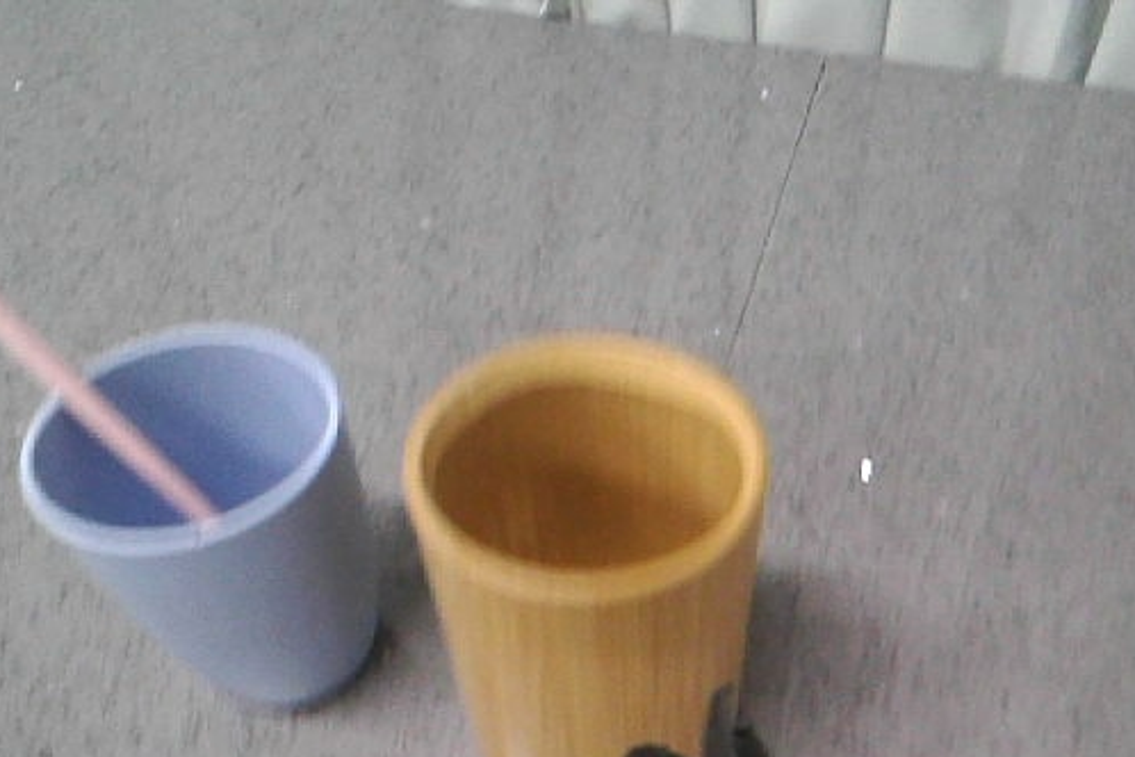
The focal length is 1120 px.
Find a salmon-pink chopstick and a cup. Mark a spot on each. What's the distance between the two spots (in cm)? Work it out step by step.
Salmon-pink chopstick: at (190, 502), depth ≈ 31.6 cm
Cup: at (260, 593), depth ≈ 29.3 cm
Difference across the image ≈ 3.7 cm
Depth difference = 31.6 - 29.3 = 2.3 cm
Distance = √(difference across the image² + depth difference²) = √(3.7² + 2.3²) = 4.4 cm
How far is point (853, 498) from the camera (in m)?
0.42
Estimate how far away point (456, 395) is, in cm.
26.6
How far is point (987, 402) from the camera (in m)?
0.45
